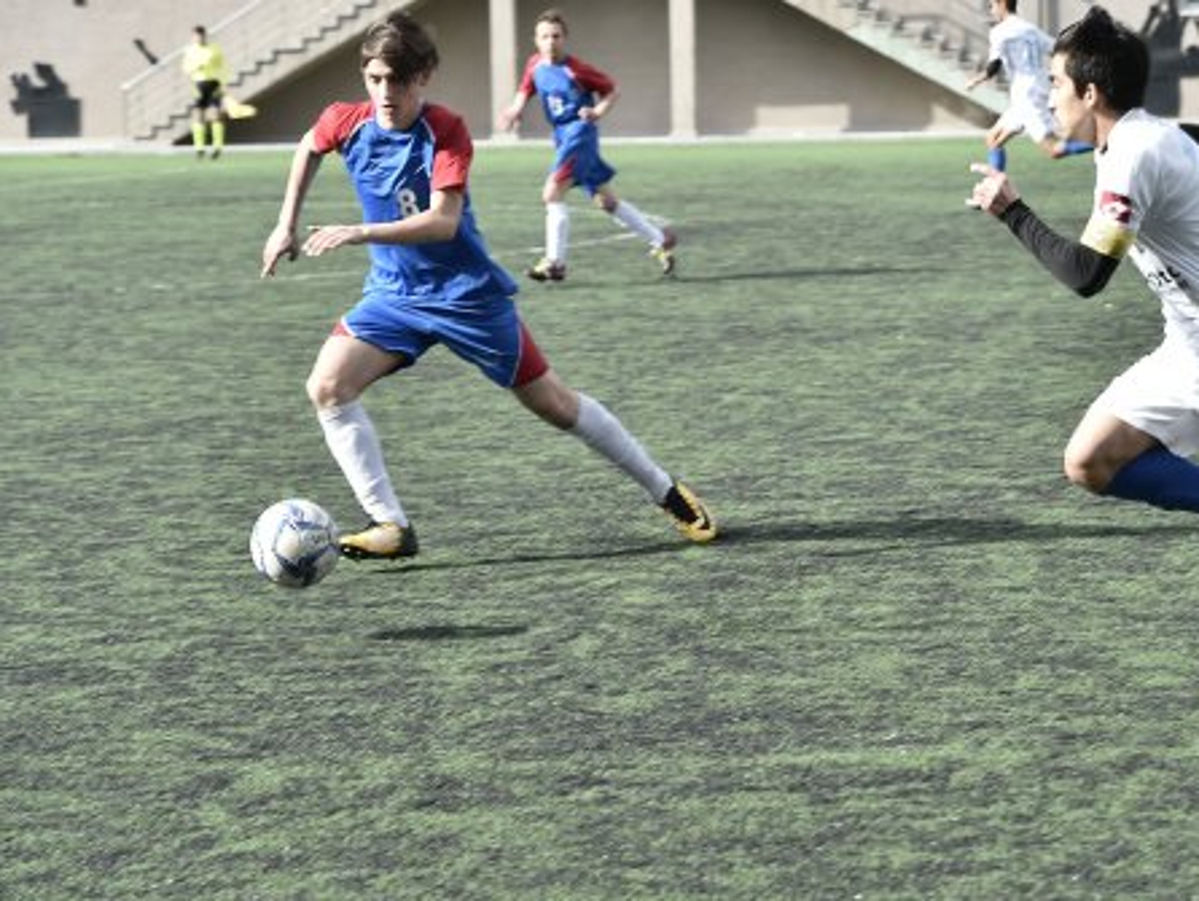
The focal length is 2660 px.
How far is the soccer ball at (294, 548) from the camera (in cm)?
781.6
